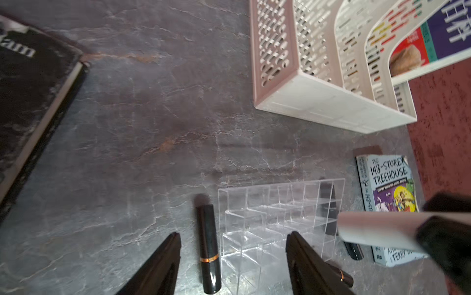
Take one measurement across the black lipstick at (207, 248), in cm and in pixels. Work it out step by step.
Physical span ≈ 1.9 cm
Opposite edges: (199, 249), (218, 247)
Span in pixels = √((218 - 199)² + (249 - 247)²) = 19 px
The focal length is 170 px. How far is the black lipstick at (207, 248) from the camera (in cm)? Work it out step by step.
Depth = focal length × physical span / span in pixels = 170 × 1.9 / 19 = 17.0 cm
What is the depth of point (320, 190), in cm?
28.9
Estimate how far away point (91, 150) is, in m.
0.16
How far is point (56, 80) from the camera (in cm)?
13.7
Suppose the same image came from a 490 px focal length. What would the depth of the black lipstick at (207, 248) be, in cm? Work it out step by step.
Depth = focal length × physical span / span in pixels = 490 × 1.9 / 19 = 49.0 cm
